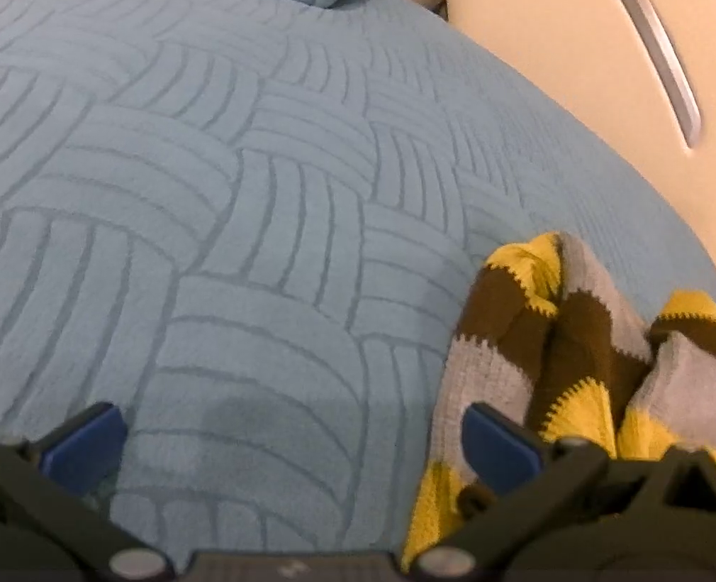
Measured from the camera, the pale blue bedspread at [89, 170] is twenty-one centimetres away.
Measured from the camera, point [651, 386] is twenty-six centimetres away.
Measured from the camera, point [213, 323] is twenty centimetres away.
